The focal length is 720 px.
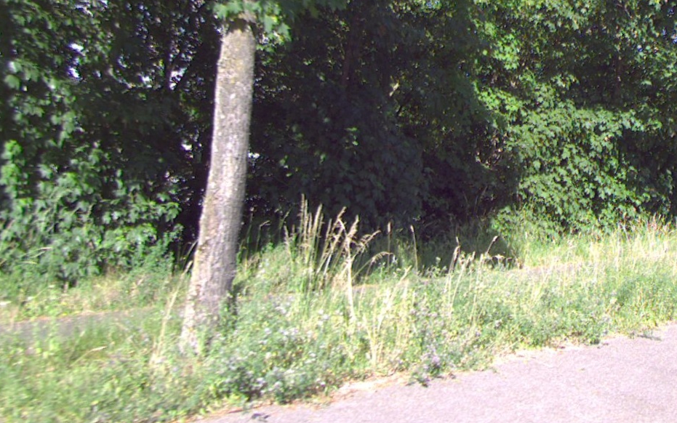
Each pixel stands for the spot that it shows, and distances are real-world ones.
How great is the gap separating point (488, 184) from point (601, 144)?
285 cm

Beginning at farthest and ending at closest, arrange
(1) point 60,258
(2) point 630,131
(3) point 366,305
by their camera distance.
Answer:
(2) point 630,131, (1) point 60,258, (3) point 366,305

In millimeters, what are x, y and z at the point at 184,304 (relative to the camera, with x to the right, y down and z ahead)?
(-1130, 665, 5587)

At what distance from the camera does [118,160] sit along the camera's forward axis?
32.8 feet

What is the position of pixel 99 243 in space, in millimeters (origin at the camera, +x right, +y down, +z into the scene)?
(-2841, 369, 9142)

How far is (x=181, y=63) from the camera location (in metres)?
14.5

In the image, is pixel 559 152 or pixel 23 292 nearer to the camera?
pixel 23 292

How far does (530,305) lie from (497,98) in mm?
6657

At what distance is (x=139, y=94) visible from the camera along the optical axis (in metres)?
9.97

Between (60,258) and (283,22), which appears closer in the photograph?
(283,22)

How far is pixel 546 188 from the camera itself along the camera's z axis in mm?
14635

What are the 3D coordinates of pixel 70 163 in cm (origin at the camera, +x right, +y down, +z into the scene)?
(-324, -57, 930)

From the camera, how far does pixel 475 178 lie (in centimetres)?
1447

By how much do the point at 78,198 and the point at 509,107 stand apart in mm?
7593

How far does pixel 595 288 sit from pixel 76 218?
603 centimetres

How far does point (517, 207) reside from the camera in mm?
14286

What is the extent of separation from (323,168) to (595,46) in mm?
8377

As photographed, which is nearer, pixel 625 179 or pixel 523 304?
pixel 523 304

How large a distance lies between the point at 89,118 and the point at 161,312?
378cm

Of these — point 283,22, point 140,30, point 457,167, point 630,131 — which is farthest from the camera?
point 630,131

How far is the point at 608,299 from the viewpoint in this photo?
737 centimetres

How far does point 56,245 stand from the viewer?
8.28 m

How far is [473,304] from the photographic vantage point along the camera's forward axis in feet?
23.1
